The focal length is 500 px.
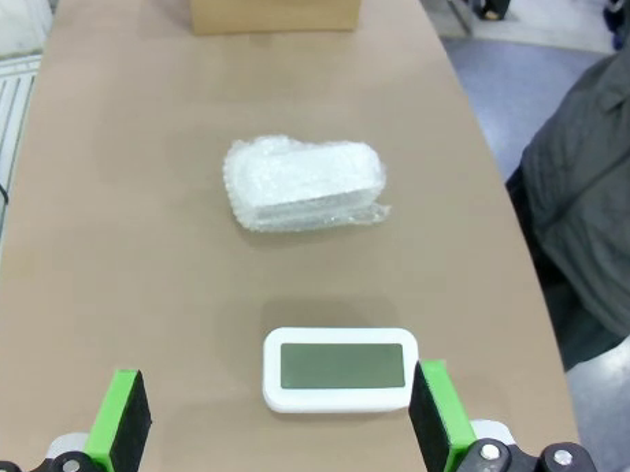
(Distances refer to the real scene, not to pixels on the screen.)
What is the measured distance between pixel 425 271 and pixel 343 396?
178mm

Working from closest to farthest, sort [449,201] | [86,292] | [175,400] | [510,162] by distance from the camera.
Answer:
[175,400], [86,292], [449,201], [510,162]

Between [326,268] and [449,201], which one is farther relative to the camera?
[449,201]

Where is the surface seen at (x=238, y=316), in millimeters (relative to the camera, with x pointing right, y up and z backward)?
(-73, -79, -478)

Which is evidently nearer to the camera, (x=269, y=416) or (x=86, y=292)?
(x=269, y=416)

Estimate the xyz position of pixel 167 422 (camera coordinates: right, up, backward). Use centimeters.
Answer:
(-13.2, -17.0, -42.0)

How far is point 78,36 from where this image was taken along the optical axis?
65.0 centimetres

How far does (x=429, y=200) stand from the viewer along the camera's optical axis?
57.0 centimetres

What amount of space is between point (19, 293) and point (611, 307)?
28.57 inches

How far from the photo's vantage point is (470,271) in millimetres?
531

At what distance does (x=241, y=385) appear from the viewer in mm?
446

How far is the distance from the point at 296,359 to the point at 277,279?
0.348 ft

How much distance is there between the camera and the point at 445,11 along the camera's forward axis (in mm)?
2261

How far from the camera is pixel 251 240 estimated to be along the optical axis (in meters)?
0.52

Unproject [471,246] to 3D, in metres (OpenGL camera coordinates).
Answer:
(0.177, -0.012, -0.546)

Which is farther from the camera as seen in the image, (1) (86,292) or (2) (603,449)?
(2) (603,449)

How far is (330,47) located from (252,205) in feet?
1.12

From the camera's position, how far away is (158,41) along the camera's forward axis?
0.65m

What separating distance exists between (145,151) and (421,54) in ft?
1.37

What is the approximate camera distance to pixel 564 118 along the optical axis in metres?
0.63

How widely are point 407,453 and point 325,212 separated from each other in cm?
25.3

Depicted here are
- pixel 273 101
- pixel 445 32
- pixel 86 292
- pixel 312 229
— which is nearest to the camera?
pixel 86 292

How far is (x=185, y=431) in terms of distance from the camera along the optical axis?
419 millimetres
